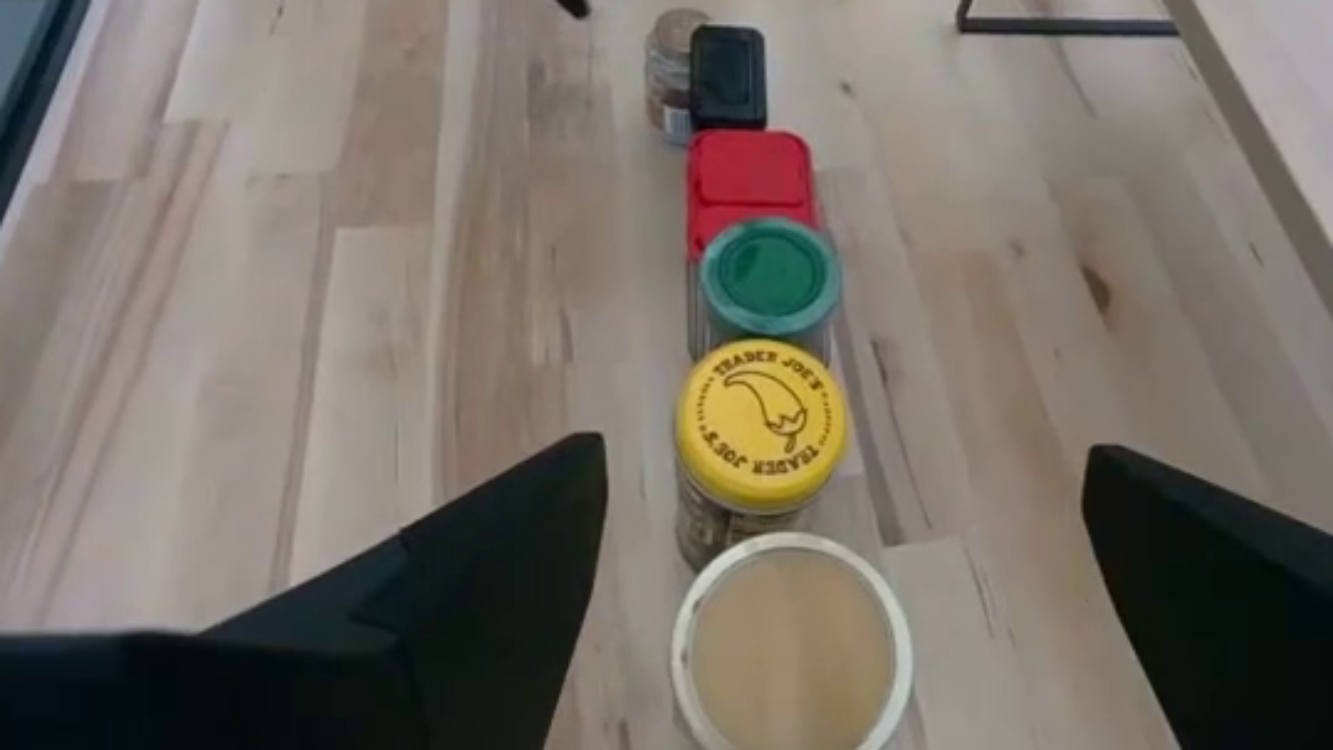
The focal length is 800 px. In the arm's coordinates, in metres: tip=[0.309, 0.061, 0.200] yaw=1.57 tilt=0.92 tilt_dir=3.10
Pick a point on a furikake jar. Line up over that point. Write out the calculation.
Furikake jar: pixel (795, 659)
Going straight down, the gripper lands at: (795, 635)
Gap right in the image ≈ 0.000 m
Gap up in the image ≈ -0.006 m
Image right, in the arm's axes = (cos(yaw), sin(yaw)) = (cos(1.57), sin(1.57)) = (0.001, 1.000)
Image up, in the arm's axes = (-sin(yaw), cos(yaw)) = (-1.000, 0.001)
Move = gap right × image right + gap up × image up = 0.000 × (0.001, 1.000) + (-0.006) × (-1.000, 0.001) = (0.006, 0.000) m
New position = tip + move = (0.309, 0.061) + (0.006, 0.000) = (0.315, 0.061) m
Distance to move = √(0.006² + 0.000²) = 0.006 m
Lined up before the move (within 0.02 m)? 0.006 < 0.02, so yes
